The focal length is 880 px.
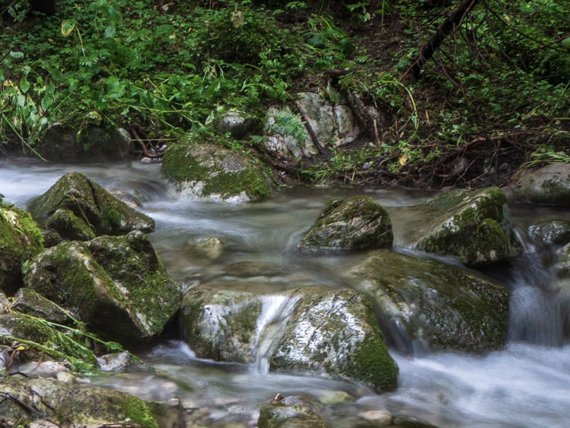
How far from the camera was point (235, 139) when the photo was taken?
1035 cm

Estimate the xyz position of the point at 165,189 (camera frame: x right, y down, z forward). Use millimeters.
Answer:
(-1285, -266, 9420)

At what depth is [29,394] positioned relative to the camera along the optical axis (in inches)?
159

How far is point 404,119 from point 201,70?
8.76ft

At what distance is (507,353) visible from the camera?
22.5 ft

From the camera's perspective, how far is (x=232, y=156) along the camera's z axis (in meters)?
9.66

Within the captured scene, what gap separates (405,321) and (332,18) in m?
7.19

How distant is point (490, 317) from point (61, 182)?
3.67 m

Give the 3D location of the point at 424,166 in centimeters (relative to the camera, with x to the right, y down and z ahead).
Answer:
(150, -52, 1007)

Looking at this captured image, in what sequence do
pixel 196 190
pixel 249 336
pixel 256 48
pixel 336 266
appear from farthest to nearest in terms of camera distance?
1. pixel 256 48
2. pixel 196 190
3. pixel 336 266
4. pixel 249 336

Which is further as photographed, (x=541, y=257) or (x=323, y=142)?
(x=323, y=142)

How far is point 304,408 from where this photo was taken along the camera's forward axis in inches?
181

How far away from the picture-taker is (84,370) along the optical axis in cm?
523

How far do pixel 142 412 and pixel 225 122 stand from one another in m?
6.30

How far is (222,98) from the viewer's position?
35.8 feet

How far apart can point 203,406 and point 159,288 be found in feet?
4.51

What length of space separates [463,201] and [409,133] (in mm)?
2490

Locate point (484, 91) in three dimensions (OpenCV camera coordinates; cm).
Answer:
(231, -145, 1094)

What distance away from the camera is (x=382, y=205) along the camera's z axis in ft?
30.2

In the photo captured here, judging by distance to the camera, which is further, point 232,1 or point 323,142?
point 232,1

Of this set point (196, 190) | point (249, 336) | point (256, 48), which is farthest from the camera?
point (256, 48)

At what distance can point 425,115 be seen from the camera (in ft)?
35.3
